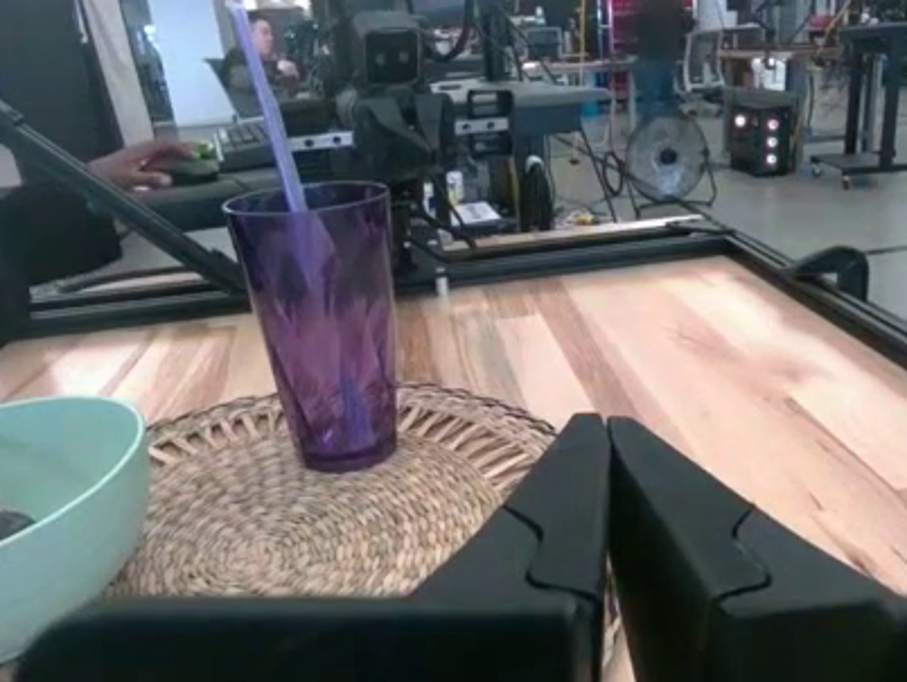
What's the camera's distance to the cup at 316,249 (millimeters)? 375 millimeters
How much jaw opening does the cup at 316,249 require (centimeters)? 7 centimeters
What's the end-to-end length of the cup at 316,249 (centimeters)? 17 centimeters
